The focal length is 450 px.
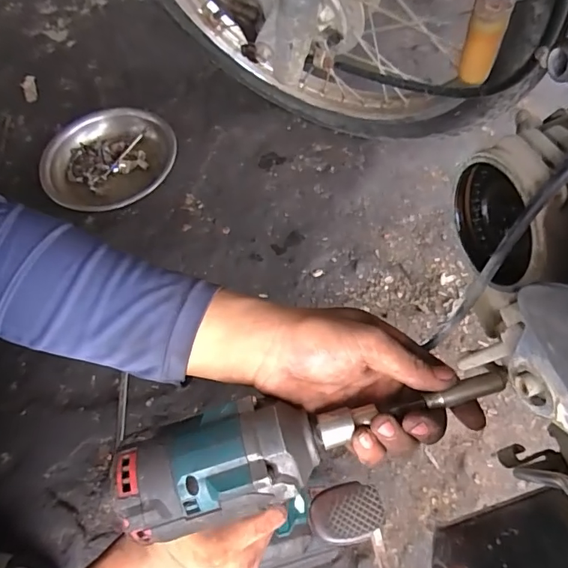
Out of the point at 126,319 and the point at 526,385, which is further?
the point at 126,319

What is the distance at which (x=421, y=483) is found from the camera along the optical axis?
0.52m

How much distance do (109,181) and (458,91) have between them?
53.5cm

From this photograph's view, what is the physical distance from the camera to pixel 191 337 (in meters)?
0.29

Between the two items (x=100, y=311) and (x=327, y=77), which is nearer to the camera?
(x=100, y=311)

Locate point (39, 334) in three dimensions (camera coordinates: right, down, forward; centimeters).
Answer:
(-16.7, 3.5, 30.7)

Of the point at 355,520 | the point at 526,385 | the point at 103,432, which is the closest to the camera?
the point at 526,385

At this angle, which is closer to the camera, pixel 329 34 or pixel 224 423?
pixel 224 423

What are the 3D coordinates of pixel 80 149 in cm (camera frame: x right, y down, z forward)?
(-33.2, -22.0, 73.3)

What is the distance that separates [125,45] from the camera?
83.8cm

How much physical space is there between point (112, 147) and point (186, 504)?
2.115 feet

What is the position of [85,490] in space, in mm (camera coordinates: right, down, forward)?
(-233, 242, 527)

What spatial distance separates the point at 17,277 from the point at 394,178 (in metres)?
0.56

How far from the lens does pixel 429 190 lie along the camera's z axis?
0.70 meters

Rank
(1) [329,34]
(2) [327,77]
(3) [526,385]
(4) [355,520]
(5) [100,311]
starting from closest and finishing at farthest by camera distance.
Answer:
(3) [526,385] → (4) [355,520] → (5) [100,311] → (1) [329,34] → (2) [327,77]

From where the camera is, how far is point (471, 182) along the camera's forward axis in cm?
28.2

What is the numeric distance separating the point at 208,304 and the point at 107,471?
1.176ft

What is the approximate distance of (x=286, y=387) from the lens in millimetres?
281

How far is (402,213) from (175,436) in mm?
519

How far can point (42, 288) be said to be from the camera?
0.30 m

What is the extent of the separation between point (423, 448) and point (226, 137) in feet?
1.83

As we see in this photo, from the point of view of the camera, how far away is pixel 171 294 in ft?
0.96

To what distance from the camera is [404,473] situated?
20.53 inches
